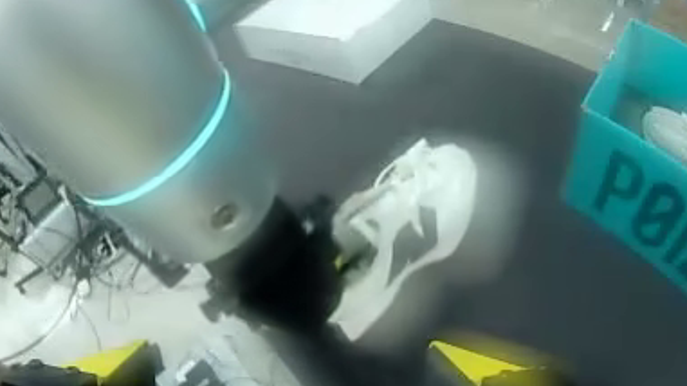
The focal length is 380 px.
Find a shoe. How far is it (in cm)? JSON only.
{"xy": [412, 215], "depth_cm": 40.9}
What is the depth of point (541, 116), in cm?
50.5
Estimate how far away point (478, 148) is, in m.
0.517
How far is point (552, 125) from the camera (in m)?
0.488
